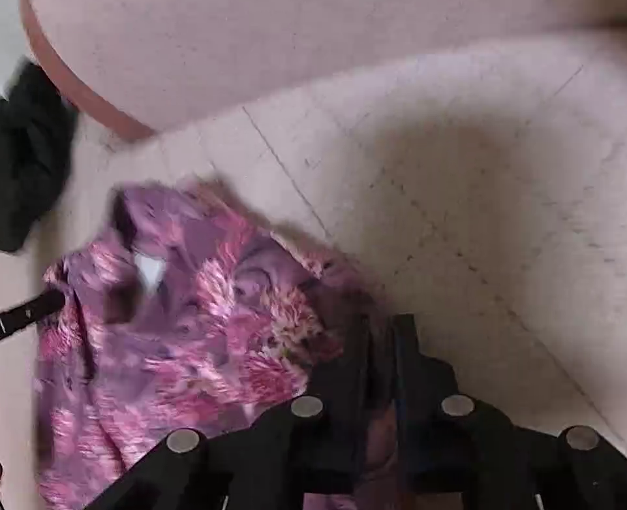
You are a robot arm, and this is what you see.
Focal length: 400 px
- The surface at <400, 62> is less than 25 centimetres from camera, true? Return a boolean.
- True
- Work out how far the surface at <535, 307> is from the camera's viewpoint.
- 10.8 centimetres.
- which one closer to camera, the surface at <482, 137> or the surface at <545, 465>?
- The surface at <545, 465>.
